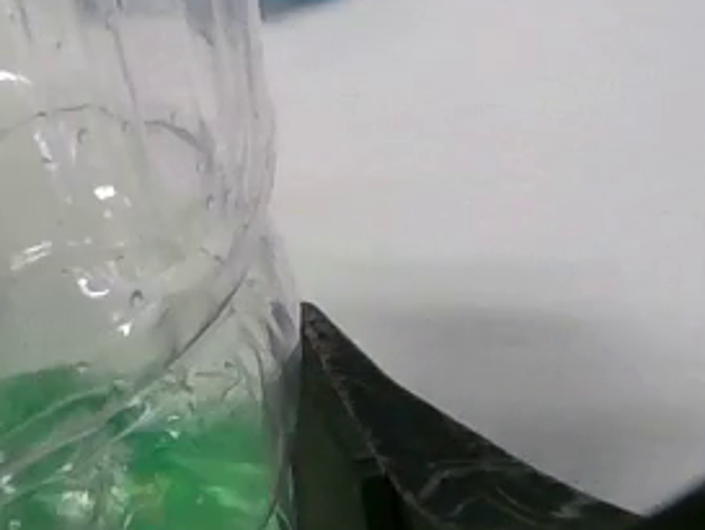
Could you check if the spot at [600, 378] is closer to the camera than 0.8 m?
[a] Yes
[b] No
[a]
How much distance separates the camera from the spot at [602, 464]?
[a] 0.819 m
[b] 0.472 m
[c] 0.272 m
[b]
Identify whichever of the spot at [515, 202] and the spot at [306, 352] lies farther from the camera.
[a] the spot at [515, 202]
[b] the spot at [306, 352]
[a]
From where the camera is, is the spot at [96, 81] the more distant one compared to the spot at [541, 241]?
[a] No
[b] Yes
[a]
Compute the depth of the spot at [448, 159] in camera coordinates.
[a] 0.584 m
[b] 0.377 m
[b]
